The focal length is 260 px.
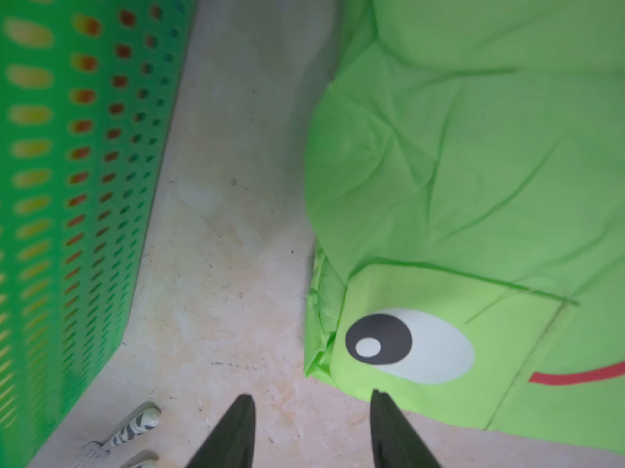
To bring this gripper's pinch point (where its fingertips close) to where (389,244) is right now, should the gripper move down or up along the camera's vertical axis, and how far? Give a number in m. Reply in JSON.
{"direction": "up", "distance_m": 0.051}

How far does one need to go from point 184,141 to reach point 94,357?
12.3cm

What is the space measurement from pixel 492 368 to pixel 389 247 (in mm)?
67

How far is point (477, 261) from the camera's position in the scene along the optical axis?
9.4 centimetres

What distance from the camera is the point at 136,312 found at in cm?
18.0

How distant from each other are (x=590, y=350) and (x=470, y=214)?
6.9 centimetres

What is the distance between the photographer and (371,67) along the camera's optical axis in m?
0.083

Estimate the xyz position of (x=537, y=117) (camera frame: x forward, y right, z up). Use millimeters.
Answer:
(75, 63, 31)

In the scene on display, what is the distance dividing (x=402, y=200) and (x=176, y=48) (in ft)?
0.324

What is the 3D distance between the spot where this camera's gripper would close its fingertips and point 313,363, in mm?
46

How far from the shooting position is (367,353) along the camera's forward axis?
0.121m

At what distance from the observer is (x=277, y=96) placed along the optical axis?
4.31 inches

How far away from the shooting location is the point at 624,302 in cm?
8.6

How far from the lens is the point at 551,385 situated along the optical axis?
105mm

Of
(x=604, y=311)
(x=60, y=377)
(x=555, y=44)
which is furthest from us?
(x=60, y=377)

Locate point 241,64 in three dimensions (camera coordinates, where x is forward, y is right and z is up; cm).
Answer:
(10.8, -2.9, 6.3)

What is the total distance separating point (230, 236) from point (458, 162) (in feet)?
0.355

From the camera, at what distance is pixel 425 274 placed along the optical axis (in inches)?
3.94

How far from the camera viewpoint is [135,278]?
0.505 feet

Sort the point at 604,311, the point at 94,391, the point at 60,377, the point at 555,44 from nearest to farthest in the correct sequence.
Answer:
the point at 555,44, the point at 604,311, the point at 60,377, the point at 94,391

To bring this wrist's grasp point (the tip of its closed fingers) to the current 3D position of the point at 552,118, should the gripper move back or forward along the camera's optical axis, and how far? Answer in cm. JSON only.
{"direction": "back", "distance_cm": 1.8}

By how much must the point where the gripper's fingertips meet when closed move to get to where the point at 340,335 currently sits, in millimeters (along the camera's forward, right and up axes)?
(29, 12, 10)

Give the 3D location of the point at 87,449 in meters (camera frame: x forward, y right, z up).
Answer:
(0.282, -0.250, -0.224)

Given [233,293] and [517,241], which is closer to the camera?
[517,241]

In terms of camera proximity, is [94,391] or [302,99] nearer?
[302,99]

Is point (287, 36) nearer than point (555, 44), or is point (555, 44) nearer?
point (555, 44)

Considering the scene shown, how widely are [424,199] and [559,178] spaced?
3.7 centimetres
